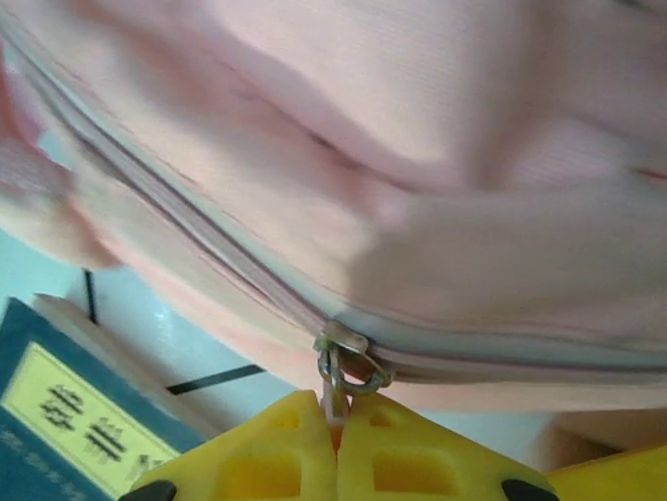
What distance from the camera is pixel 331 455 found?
0.230ft

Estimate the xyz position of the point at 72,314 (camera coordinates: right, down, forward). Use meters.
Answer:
(-0.108, 0.026, 0.215)

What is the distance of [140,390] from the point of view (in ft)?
0.638

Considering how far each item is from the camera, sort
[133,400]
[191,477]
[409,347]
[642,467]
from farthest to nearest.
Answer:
1. [133,400]
2. [642,467]
3. [409,347]
4. [191,477]

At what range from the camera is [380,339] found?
94mm

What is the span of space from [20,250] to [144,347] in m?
0.079

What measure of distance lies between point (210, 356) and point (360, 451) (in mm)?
148

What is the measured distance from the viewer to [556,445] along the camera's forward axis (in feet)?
0.576

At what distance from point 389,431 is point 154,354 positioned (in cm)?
16.0

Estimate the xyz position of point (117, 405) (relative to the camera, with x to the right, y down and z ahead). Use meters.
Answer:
(-0.081, 0.058, 0.195)

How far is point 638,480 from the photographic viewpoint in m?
0.141

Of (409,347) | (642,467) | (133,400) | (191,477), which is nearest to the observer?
(191,477)

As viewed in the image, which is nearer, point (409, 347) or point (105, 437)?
point (409, 347)

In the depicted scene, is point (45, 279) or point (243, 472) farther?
point (45, 279)

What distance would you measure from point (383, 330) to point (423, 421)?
19 mm

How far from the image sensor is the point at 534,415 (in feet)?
0.599

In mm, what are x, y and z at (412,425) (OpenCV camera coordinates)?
(12, 26, 78)

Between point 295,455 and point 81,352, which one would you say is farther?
point 81,352

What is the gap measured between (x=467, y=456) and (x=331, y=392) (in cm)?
2.5

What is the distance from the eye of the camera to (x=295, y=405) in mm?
86

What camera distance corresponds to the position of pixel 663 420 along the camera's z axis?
0.162 m

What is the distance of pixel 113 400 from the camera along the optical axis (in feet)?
0.642

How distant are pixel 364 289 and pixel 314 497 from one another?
39mm
